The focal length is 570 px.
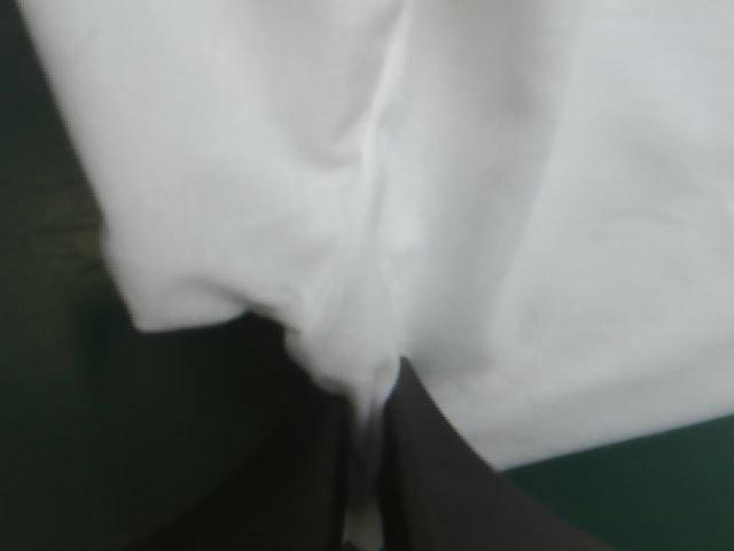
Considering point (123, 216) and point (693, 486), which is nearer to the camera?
point (123, 216)

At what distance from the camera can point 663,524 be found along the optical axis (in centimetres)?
12.9

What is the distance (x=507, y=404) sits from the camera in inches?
4.48

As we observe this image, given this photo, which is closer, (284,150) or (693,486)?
(284,150)

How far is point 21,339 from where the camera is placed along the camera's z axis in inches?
4.07

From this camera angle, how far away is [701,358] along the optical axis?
0.117m

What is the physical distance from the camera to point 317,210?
10.3 cm

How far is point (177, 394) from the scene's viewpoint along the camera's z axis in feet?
0.359

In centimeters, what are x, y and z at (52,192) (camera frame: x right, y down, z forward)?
(-5.3, -0.9, 9.7)

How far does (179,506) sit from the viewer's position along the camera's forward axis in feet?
0.382

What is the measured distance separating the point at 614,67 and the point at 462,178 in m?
0.034

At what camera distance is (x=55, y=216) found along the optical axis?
98mm

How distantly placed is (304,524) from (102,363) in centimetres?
6.1

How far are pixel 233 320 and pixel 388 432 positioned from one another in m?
0.036

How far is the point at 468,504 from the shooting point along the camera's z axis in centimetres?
6.7

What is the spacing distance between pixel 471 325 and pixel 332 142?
44mm

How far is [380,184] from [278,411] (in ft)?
0.161

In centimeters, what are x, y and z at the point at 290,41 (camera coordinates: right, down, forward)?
(-1.2, -3.5, 9.7)

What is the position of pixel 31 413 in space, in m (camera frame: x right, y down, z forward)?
(-0.062, 0.031, 0.107)
